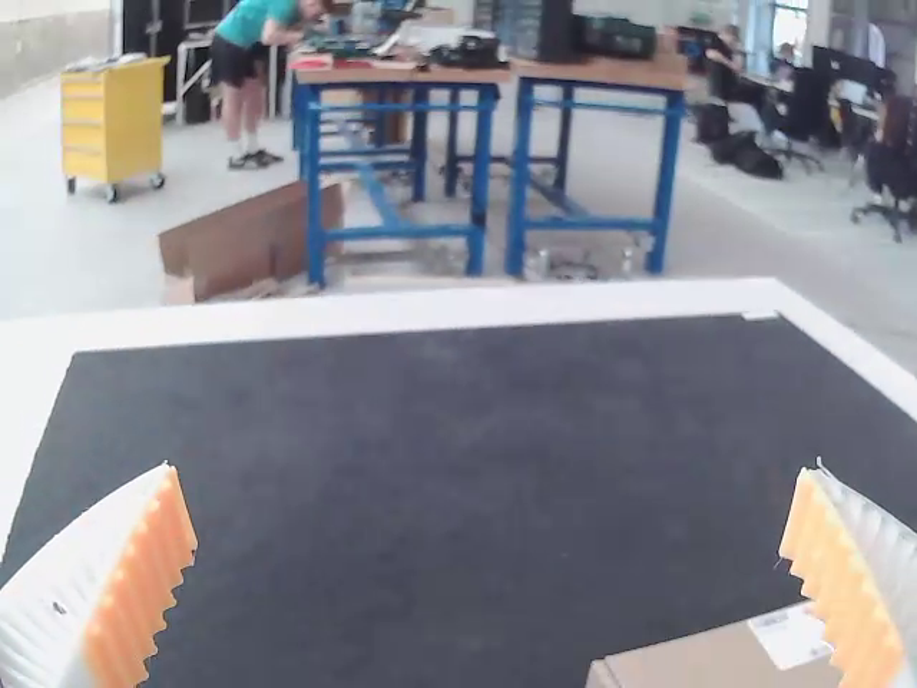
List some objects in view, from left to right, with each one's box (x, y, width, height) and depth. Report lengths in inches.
- yellow tool cabinet: [62, 57, 107, 145], 173.6 in
- brown cardboard box: [159, 181, 185, 123], 119.7 in
- blue metal workbench: [292, 67, 215, 220], 233.3 in
- blue metal workbench: [506, 54, 180, 223], 132.8 in
- black case: [575, 14, 83, 46], 126.9 in
- black bag: [696, 103, 33, 40], 274.5 in
- black bag: [709, 132, 75, 47], 261.4 in
- black office chair: [771, 67, 60, 105], 264.0 in
- black computer monitor: [812, 46, 68, 44], 248.4 in
- black office chair: [838, 99, 36, 89], 250.7 in

